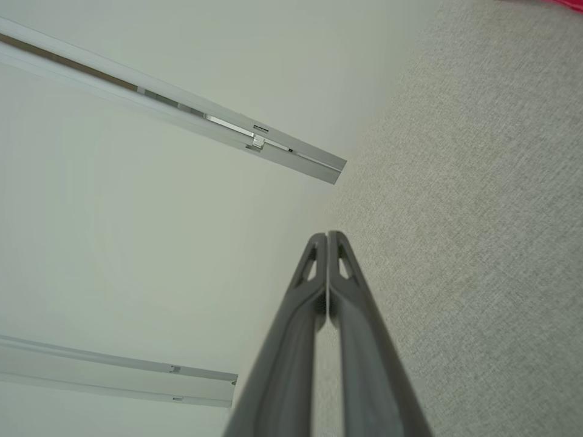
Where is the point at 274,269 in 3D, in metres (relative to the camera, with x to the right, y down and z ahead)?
(-0.052, 0.164, 0.963)

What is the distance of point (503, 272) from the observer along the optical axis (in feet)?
0.503

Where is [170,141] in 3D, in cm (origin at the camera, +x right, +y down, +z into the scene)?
(-28.5, -18.3, 73.1)

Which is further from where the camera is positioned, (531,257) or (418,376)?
(418,376)

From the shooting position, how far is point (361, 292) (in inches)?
3.00

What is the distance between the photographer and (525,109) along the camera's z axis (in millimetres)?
167

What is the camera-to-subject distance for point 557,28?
0.161 meters

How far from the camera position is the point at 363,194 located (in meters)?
0.334

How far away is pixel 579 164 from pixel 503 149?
0.153 ft

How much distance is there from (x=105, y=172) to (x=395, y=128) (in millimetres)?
730

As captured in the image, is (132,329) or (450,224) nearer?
(450,224)

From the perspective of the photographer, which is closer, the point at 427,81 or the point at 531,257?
the point at 531,257

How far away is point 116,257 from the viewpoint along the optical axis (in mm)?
914

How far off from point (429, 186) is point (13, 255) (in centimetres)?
113.9

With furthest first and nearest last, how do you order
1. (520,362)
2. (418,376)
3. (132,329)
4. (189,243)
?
(132,329)
(189,243)
(418,376)
(520,362)

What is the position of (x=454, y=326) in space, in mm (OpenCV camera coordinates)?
(98, 65, 172)

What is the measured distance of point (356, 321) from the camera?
0.068 m

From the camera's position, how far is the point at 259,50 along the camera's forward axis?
62.3 cm

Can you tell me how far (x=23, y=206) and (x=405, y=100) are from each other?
96.8 cm

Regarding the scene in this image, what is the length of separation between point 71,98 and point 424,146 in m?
0.753

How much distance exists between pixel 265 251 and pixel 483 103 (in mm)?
774

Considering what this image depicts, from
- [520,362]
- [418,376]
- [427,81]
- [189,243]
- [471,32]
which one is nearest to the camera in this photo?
[520,362]

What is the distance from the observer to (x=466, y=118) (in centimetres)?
21.2
